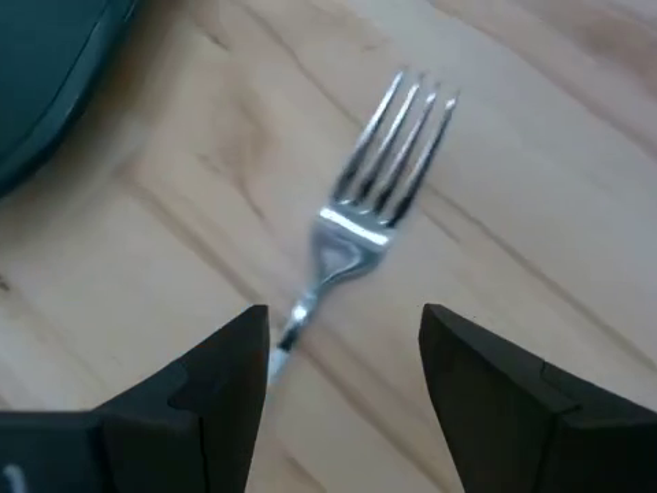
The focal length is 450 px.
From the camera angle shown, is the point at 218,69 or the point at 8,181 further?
the point at 218,69

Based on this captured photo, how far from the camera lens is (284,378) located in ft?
0.47

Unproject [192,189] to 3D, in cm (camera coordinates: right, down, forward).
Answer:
(-5.1, -2.1, 16.3)

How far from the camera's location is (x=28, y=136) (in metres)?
0.14

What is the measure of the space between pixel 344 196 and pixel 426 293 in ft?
0.15

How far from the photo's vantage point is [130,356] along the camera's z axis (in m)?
0.14

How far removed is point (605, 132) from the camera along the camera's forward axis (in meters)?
0.17

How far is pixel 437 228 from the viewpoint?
159mm

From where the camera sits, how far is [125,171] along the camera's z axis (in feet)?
0.54

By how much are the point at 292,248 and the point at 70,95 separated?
94 millimetres

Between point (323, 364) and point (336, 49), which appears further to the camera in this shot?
point (336, 49)

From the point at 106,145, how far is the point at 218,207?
5.4cm

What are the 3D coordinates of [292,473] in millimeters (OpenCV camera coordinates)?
(-11, 69, 134)

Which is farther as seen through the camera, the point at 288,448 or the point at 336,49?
the point at 336,49

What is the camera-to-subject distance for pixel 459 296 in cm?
15.1

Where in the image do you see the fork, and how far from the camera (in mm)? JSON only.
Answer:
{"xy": [388, 151], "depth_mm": 168}

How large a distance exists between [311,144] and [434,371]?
0.337 ft

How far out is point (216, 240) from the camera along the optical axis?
157 mm
